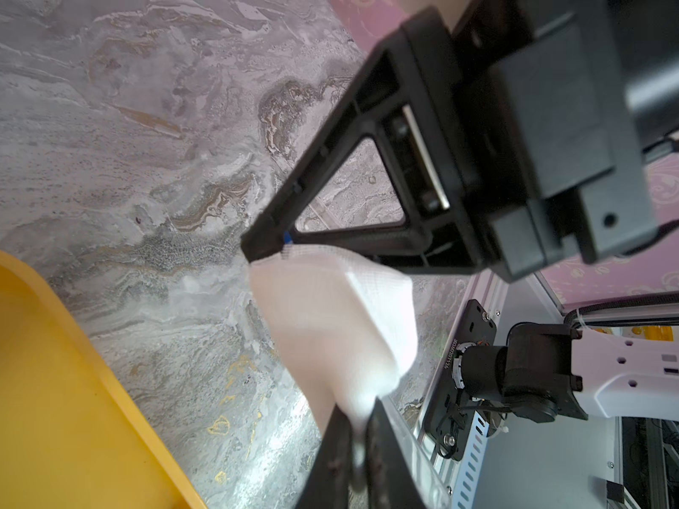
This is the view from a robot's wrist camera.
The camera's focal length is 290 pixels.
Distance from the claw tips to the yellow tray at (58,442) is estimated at 21.2 cm.
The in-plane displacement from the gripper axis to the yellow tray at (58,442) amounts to 18.6 cm left and 9.1 cm down.
